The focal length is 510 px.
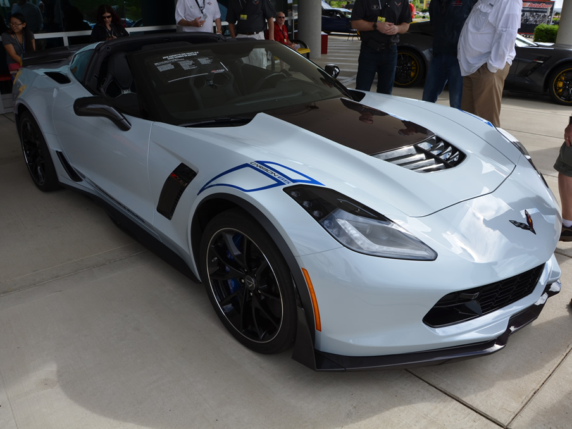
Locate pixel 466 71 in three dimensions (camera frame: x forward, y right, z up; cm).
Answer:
(477, 172, 136)

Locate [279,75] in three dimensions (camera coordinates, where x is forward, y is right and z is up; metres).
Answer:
(3.30, -0.04, 0.91)

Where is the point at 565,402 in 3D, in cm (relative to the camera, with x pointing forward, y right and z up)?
(206, 116, -78)

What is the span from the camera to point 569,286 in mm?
2903

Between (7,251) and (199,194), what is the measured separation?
72.9 inches

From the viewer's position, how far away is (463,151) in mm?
2632

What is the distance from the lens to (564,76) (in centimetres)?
759

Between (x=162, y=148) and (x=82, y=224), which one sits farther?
(x=82, y=224)

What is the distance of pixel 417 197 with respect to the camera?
6.99ft

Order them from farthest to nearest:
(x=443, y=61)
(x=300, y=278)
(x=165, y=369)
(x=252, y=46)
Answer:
(x=443, y=61), (x=252, y=46), (x=165, y=369), (x=300, y=278)

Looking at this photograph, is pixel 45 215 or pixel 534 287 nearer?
pixel 534 287

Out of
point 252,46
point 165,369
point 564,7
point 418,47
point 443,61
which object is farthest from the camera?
point 564,7

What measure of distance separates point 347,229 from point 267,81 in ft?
5.24

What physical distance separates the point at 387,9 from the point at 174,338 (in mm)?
4421

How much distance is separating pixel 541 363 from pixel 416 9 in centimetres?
5341

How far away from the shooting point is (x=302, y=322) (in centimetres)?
201

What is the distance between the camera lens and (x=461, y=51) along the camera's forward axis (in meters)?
4.72

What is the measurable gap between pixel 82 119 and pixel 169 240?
4.01 ft

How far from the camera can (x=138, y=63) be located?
118 inches

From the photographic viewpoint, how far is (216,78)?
3.07 meters

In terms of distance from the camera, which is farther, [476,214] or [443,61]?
[443,61]

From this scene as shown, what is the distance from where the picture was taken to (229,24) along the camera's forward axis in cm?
712

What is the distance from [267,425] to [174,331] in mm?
794
